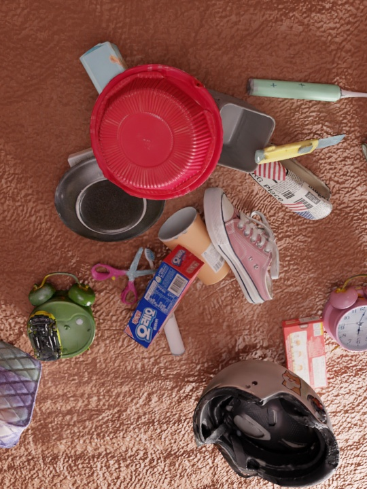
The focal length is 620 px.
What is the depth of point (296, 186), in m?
0.977
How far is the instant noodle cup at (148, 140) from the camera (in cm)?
85.7
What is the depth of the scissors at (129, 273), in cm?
107.9
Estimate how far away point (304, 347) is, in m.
1.177
